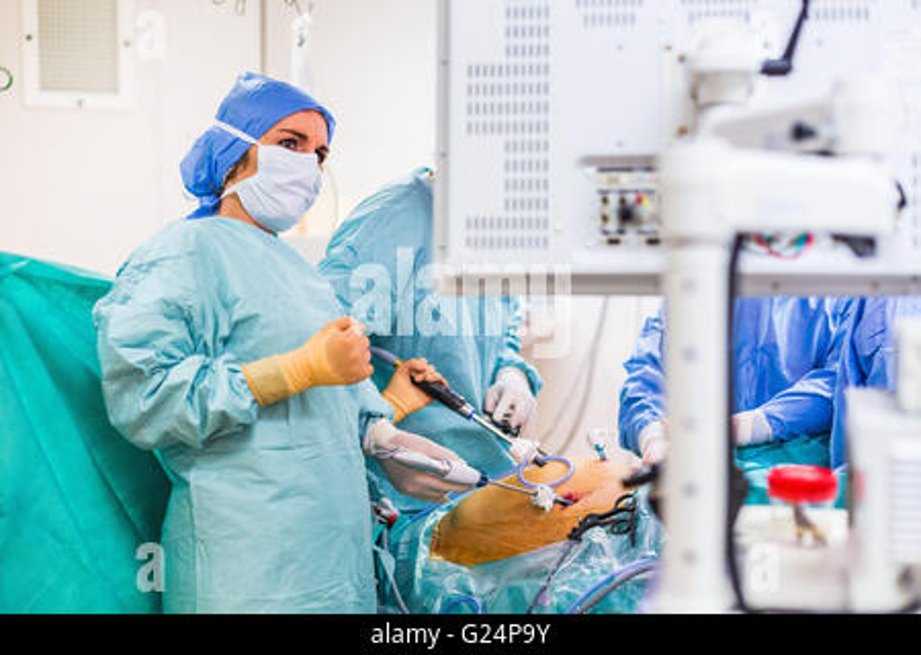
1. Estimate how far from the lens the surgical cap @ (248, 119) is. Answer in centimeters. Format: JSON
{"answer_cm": 223.8}
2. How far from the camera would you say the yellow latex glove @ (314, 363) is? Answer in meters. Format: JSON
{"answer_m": 2.002}
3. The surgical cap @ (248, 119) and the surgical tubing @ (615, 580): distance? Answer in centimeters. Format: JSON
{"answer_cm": 95.5}
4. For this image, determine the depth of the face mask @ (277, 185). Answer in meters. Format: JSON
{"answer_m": 2.216}
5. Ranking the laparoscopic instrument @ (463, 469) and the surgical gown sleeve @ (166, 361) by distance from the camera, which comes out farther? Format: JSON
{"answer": "laparoscopic instrument"}
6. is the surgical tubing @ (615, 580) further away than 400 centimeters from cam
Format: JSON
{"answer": false}
